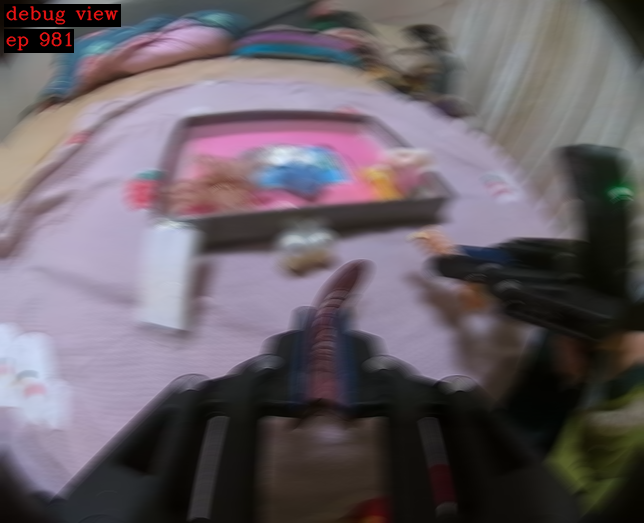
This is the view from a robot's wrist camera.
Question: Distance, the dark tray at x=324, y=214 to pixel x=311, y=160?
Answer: 11.0 centimetres

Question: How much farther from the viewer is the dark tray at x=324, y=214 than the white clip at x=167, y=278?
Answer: 5.9 centimetres

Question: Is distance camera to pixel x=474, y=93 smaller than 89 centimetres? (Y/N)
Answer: N

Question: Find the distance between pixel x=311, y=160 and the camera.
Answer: 28.1 centimetres

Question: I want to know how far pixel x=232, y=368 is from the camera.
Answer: 14.3 centimetres

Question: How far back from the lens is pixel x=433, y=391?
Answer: 6.2 centimetres

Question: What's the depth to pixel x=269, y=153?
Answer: 28.0 centimetres

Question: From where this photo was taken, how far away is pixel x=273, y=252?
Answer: 20.7 centimetres

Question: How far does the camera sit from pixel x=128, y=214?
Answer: 19.7 centimetres

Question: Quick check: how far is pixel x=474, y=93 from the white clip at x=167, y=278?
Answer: 210.3 centimetres

